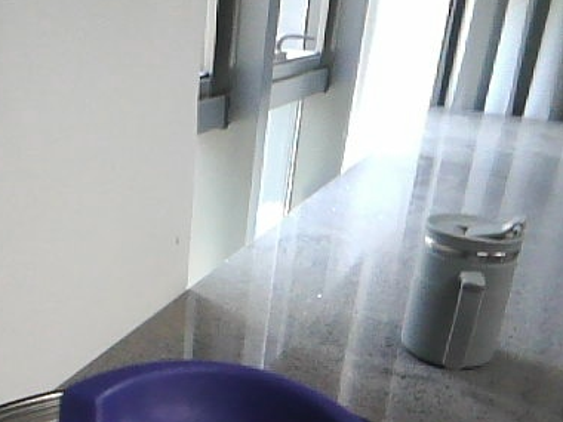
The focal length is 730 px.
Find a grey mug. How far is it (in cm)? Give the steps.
Pixel: (461, 287)
Edges: (442, 365), (478, 216)
Size in pixels = √((478 − 442)² + (365 − 216)²) = 153 px
Actual size ≈ 14.2 cm
Distance = focal length × actual size ÷ size in pixels = 730 × 14.2 ÷ 153 = 67.8 cm
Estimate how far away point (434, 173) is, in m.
1.377
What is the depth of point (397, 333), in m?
0.733
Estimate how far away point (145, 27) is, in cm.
59.5
